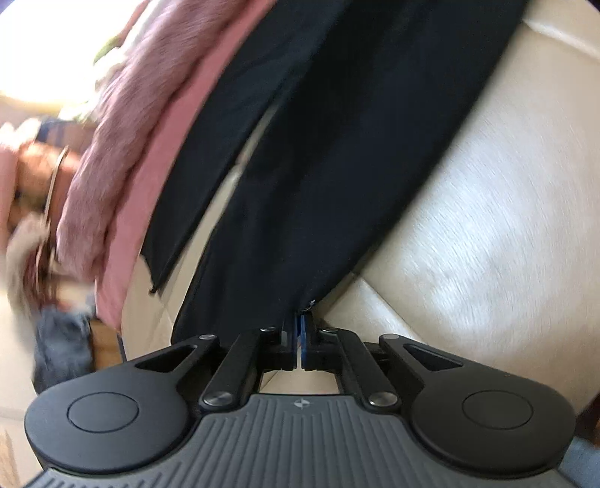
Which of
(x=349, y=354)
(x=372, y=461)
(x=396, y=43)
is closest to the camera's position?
(x=372, y=461)

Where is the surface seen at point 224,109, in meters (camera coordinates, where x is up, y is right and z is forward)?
(0.151, -0.083, 0.265)

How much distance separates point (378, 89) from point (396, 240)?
3.74 inches

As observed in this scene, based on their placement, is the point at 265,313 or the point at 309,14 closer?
the point at 265,313

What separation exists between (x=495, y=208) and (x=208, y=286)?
20.6cm

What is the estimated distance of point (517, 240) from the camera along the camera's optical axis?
0.293 feet

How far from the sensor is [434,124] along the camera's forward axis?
121 mm

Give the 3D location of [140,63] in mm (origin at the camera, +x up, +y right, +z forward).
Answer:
(304, -263, 321)

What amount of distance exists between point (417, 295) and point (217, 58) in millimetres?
422

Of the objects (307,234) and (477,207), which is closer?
(477,207)

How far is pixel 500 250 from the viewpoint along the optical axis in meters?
0.094

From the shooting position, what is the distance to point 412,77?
130mm

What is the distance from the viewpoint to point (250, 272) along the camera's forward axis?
18.8 centimetres

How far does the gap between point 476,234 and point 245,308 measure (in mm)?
149

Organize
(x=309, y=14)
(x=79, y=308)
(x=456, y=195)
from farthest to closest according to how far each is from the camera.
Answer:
(x=79, y=308) → (x=309, y=14) → (x=456, y=195)

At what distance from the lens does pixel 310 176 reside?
169 mm

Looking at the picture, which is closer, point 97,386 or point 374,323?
point 97,386

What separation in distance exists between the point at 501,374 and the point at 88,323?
140.0cm

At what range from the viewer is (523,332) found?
7.9cm

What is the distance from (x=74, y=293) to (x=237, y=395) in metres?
1.749

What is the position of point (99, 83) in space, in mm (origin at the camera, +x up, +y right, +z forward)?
(1265, -1538, 1404)

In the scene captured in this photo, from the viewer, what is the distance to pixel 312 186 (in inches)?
6.57

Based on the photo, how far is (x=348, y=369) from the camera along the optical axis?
77 mm
